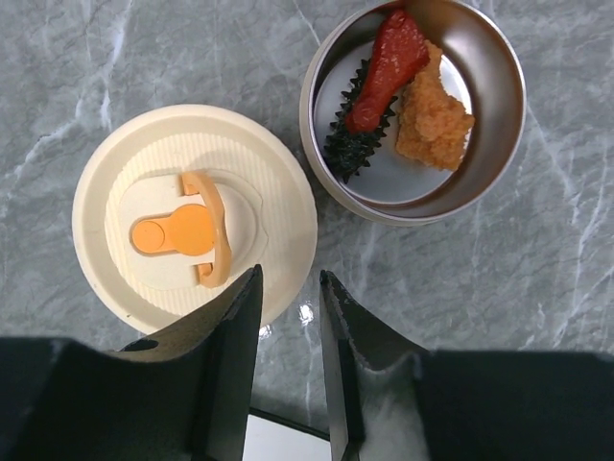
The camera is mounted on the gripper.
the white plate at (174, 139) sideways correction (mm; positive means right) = -57
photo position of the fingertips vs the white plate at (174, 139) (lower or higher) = lower
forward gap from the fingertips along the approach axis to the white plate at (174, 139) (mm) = 64
